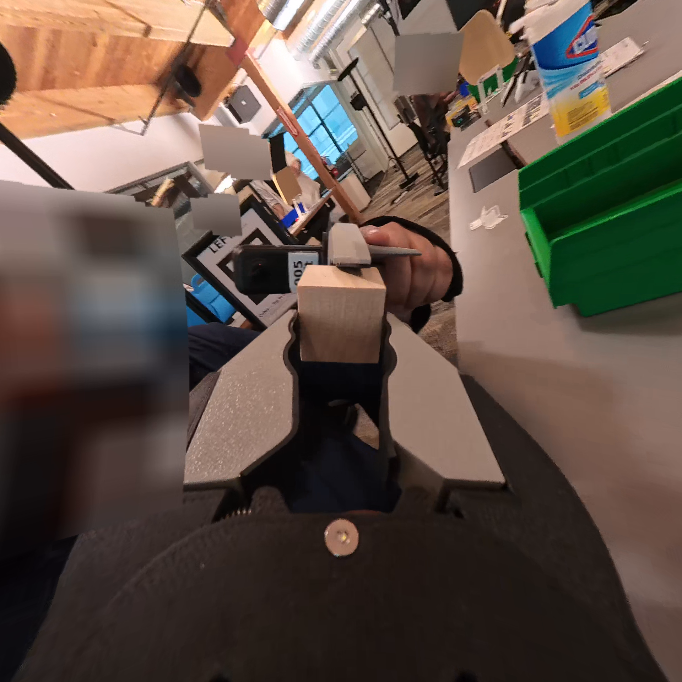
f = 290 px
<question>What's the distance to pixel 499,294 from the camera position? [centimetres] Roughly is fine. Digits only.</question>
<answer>39</answer>
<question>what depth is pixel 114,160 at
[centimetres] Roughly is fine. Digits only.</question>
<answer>344</answer>
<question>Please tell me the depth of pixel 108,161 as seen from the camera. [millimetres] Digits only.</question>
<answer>3383</answer>
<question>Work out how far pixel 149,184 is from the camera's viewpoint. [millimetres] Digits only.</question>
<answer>3734</answer>
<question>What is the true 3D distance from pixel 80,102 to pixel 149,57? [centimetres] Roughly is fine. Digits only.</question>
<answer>108</answer>
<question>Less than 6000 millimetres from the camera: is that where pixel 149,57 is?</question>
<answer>yes</answer>
